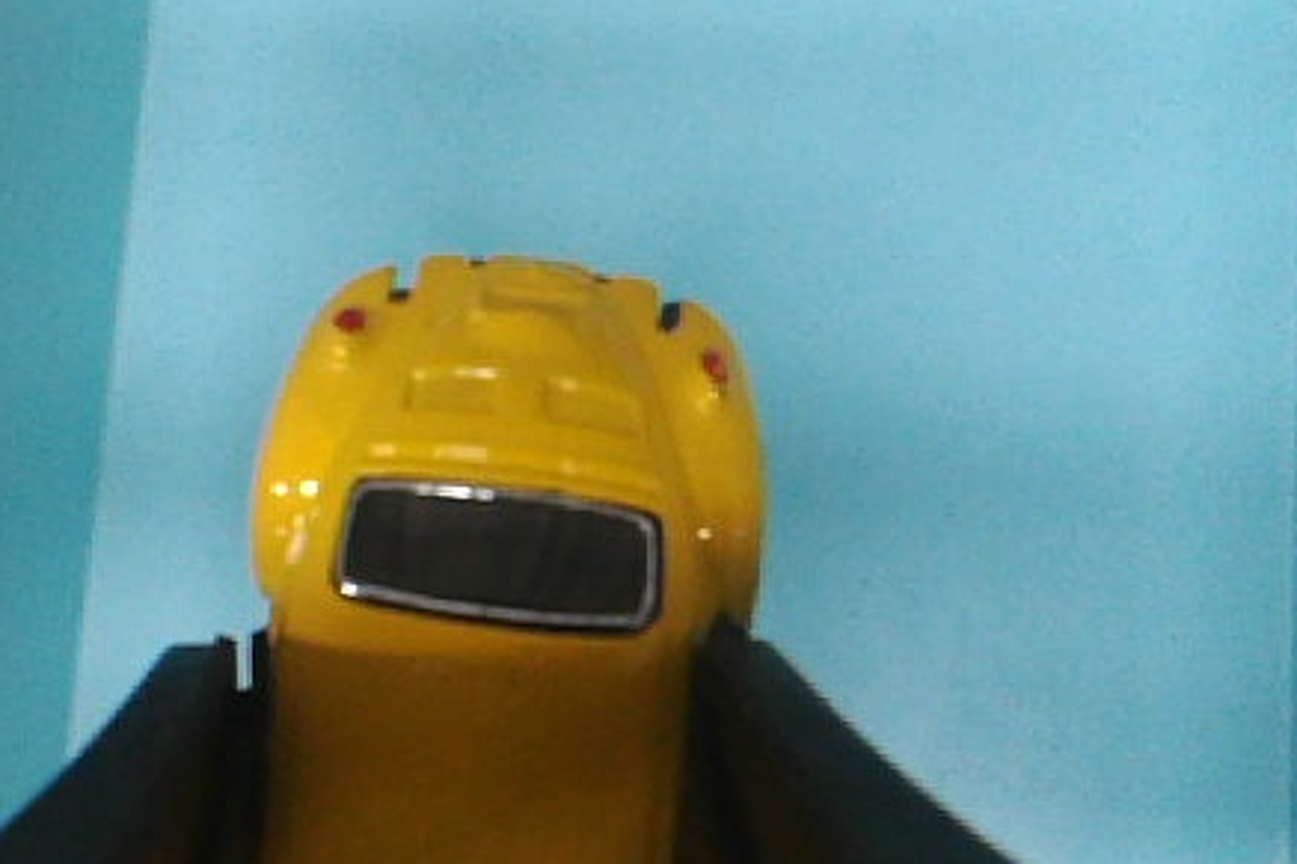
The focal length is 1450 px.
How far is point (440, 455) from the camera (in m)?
0.12
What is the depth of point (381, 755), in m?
0.11
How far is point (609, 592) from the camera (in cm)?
11.2
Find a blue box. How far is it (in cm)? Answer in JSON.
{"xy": [998, 351], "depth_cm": 26.8}
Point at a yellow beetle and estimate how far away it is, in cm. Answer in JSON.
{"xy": [494, 651], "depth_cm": 11.2}
